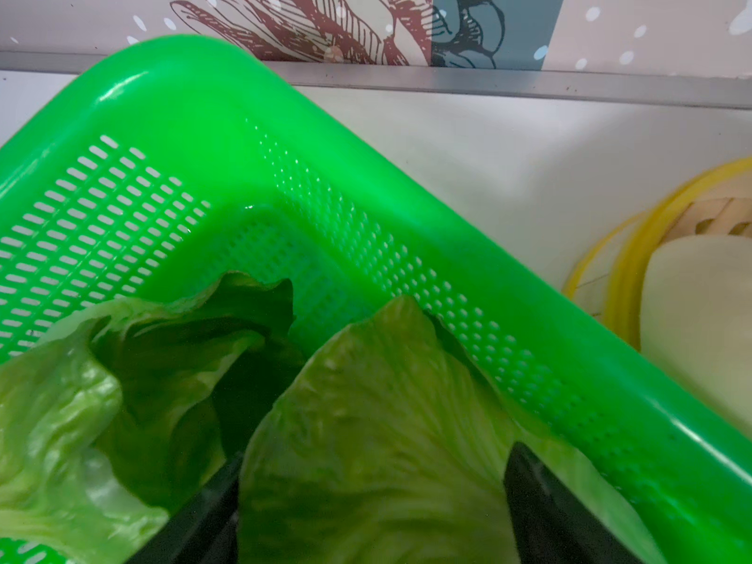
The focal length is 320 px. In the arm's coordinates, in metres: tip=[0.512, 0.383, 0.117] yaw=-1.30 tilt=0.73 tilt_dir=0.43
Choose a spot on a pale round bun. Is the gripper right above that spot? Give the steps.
Pale round bun: at (732, 341)
Where the gripper would land: (403, 414)
Error right in the picture ≈ 0.112 m
Error up in the picture ≈ 0.033 m
Picture right, in the arm's axes = (cos(yaw), sin(yaw)) = (cos(-1.30), sin(-1.30)) = (0.267, -0.964)
Picture up, in the arm's axes = (-sin(yaw), cos(yaw)) = (0.964, 0.267)
Move = error right * picture right + error up * picture up = 0.112 * (0.267, -0.964) + 0.033 * (0.964, 0.267) = (0.062, -0.099) m
Goal = tip + move = (0.512, 0.383) + (0.062, -0.099) = (0.574, 0.284) m
Length of the move = sqrt(0.062^2 + (-0.099)^2) = 0.117 m
Lined up (within 0.02 m)? 0.117 >= 0.02, so no
